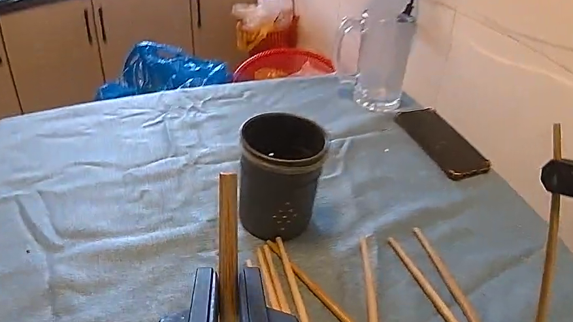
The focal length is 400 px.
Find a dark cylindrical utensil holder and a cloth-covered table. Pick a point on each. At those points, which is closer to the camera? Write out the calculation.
Dark cylindrical utensil holder: at (283, 180), depth: about 34.2 cm
Cloth-covered table: at (100, 198), depth: about 44.5 cm
Depths: 34.2 < 44.5
Closer to the camera: dark cylindrical utensil holder
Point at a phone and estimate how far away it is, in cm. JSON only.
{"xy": [440, 143], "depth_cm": 51.8}
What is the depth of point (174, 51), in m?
1.003
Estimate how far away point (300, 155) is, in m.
0.389
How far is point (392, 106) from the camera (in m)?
0.610
